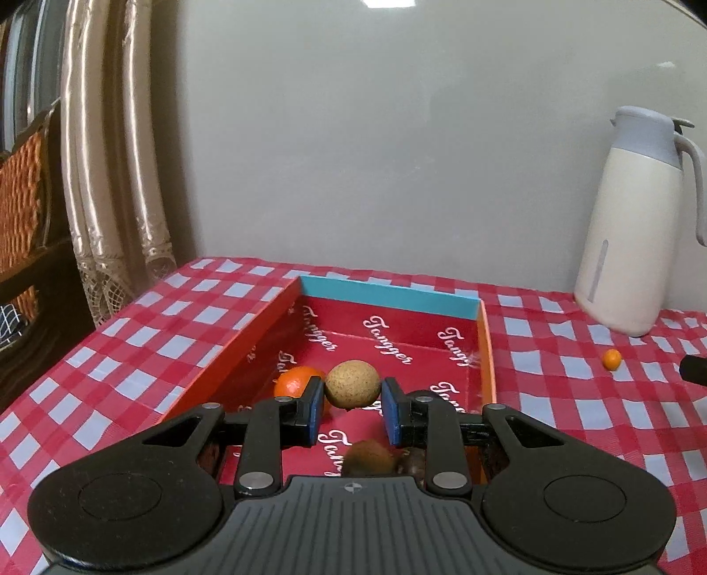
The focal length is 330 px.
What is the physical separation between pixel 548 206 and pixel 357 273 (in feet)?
0.952

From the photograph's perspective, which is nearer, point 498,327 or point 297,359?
point 297,359

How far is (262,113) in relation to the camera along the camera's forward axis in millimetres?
437

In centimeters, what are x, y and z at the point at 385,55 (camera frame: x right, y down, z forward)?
(4.3, -34.0, 35.6)

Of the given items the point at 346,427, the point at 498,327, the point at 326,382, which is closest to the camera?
the point at 326,382

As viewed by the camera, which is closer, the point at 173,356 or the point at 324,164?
the point at 173,356

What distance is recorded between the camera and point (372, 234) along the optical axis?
0.487 meters

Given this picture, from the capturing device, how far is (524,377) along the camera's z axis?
0.260 m

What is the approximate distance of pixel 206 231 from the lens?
22.28 inches

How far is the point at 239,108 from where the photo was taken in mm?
440

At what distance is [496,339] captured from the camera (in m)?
0.311

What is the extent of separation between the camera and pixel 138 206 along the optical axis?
0.473m

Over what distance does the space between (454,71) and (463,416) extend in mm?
436

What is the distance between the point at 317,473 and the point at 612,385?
273mm

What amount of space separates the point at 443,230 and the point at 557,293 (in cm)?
18.7

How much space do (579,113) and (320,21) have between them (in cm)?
38.8

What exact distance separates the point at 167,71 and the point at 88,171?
0.768 ft

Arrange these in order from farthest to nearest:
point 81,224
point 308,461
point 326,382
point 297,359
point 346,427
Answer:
1. point 81,224
2. point 297,359
3. point 346,427
4. point 308,461
5. point 326,382

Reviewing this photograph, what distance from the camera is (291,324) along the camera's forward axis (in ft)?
0.970

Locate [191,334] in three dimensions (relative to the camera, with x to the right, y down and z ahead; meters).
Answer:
(-0.171, 0.030, 0.320)

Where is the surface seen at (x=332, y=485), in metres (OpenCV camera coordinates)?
(-0.004, 0.037, 0.060)

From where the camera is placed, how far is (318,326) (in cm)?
32.3

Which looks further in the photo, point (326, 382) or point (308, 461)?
point (308, 461)
